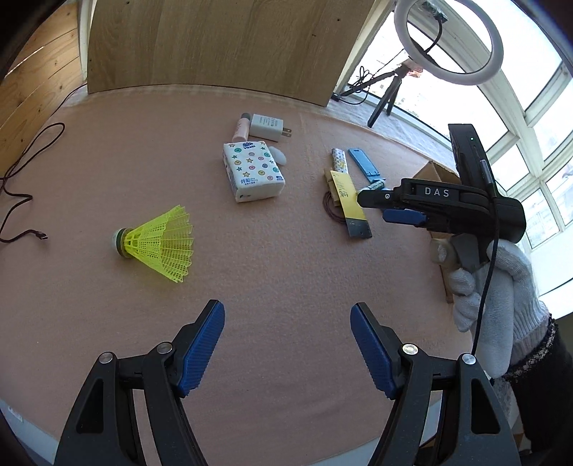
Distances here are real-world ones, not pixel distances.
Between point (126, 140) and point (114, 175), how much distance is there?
68 mm

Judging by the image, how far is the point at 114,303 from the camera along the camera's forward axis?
0.486 ft

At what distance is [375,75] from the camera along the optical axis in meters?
0.40

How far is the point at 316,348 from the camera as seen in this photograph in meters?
0.19

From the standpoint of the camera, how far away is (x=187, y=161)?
0.24 m

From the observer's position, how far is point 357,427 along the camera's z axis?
6.39 inches

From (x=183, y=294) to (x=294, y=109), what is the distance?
1.211 feet

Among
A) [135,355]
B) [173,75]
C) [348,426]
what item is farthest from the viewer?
[173,75]

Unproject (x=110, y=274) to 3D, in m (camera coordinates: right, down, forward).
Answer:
(-0.167, 0.028, 0.157)

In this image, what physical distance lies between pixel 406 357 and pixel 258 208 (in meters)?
0.21

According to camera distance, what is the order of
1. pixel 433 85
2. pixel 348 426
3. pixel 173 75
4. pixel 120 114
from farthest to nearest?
pixel 433 85 > pixel 173 75 > pixel 120 114 > pixel 348 426

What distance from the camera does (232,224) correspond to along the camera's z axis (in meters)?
0.22

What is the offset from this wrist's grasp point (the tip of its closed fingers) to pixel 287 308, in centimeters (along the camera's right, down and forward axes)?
(-0.1, 2.5, 7.0)

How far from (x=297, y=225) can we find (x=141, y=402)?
0.793ft

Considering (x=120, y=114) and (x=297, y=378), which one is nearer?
(x=297, y=378)

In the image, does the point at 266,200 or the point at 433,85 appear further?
the point at 433,85

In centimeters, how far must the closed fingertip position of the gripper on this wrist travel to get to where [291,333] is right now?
7.7

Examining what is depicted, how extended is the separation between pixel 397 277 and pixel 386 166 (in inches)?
8.88

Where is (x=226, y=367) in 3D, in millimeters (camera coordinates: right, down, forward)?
(-52, 104, 161)

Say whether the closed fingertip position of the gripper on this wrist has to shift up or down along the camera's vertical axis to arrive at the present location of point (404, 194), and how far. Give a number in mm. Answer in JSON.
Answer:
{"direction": "up", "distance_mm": 76}

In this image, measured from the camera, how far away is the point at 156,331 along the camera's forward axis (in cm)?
15.4

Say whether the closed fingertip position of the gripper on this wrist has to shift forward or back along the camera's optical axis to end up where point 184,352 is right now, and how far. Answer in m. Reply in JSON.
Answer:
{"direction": "back", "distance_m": 0.061}

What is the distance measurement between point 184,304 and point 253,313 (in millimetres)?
62

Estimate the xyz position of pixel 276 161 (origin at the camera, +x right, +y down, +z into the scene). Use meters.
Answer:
(-0.015, -0.105, 0.265)

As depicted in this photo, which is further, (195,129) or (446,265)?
(195,129)

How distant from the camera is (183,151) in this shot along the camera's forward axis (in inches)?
9.52

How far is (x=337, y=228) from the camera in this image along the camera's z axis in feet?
0.86
